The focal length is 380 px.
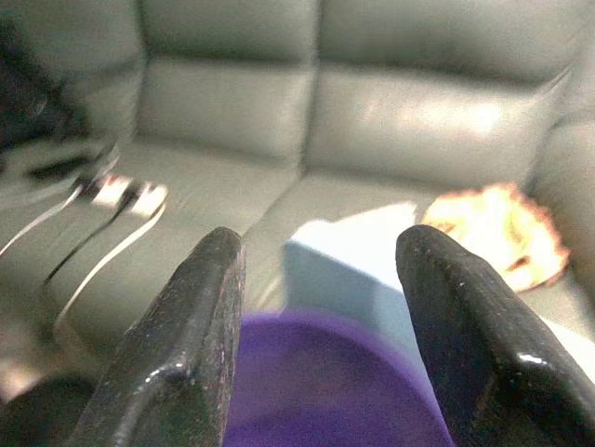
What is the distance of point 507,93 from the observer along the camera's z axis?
0.821 meters

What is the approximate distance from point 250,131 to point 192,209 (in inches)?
10.90

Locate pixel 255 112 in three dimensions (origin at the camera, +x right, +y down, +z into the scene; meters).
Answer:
(-0.105, -0.270, 0.948)

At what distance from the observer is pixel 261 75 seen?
95.0 centimetres

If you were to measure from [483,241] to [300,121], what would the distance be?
508 mm

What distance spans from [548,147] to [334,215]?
495 mm

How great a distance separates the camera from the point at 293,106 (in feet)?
3.071

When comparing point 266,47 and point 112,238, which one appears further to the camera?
point 266,47

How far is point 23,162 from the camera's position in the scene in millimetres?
946

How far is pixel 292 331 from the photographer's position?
35.7cm

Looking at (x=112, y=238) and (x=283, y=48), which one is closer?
(x=112, y=238)

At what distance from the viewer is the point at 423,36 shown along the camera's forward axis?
0.808 m

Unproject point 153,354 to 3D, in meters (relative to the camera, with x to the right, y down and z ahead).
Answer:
(-0.022, 0.020, 0.057)

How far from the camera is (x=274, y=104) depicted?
37.00 inches

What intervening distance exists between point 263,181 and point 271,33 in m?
0.353

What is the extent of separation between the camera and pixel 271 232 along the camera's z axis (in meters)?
0.741

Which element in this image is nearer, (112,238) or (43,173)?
(112,238)

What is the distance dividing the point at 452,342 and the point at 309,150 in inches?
34.86

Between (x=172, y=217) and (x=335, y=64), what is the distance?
51.8 centimetres

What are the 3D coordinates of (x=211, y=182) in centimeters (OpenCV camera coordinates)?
(-19.8, -8.7, 87.3)

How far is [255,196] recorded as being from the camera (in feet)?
2.753
